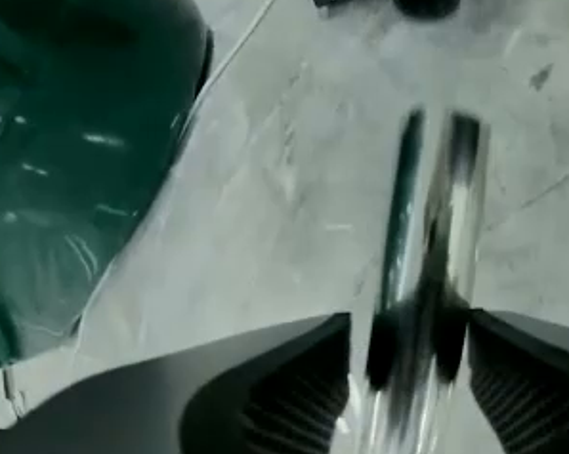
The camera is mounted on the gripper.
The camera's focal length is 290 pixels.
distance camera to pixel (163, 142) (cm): 35.1
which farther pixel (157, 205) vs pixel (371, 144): pixel (157, 205)
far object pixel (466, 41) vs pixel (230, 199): pixel (230, 199)
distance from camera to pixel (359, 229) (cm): 19.0
